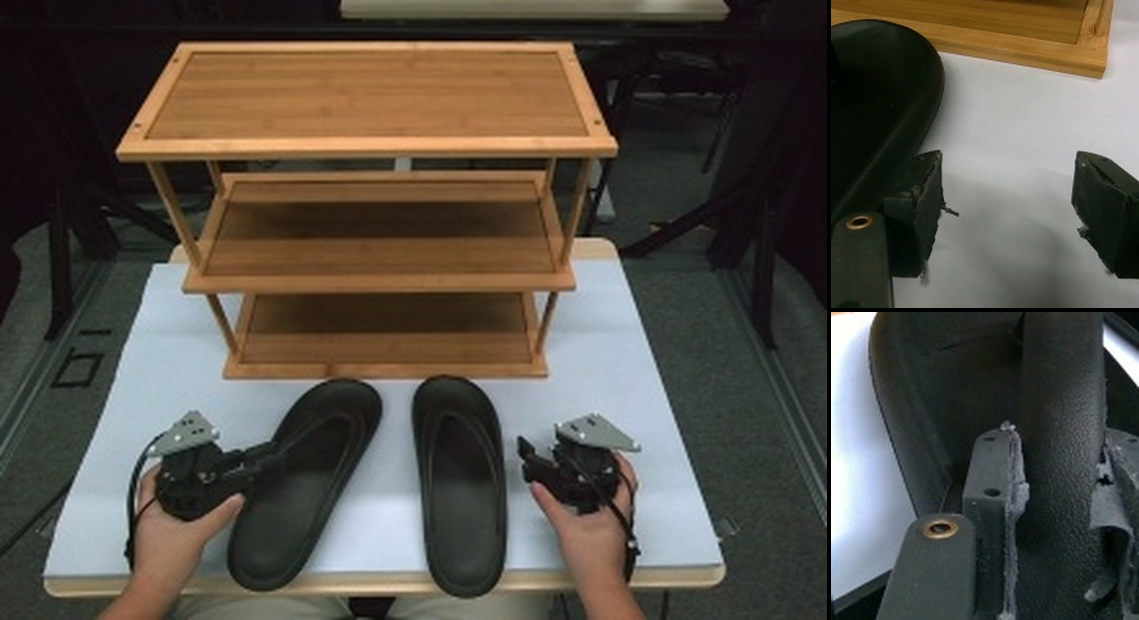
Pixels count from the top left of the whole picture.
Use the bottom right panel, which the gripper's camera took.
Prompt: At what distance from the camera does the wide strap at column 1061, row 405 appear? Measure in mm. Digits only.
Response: 105

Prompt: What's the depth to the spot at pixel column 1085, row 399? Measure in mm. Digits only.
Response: 105

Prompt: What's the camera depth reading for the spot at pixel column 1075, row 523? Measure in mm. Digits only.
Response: 91

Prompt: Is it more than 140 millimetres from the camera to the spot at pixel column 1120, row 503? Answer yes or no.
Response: no

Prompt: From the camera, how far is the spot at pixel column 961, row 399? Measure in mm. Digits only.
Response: 176

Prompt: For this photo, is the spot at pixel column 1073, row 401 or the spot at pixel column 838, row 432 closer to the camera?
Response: spot at pixel column 1073, row 401

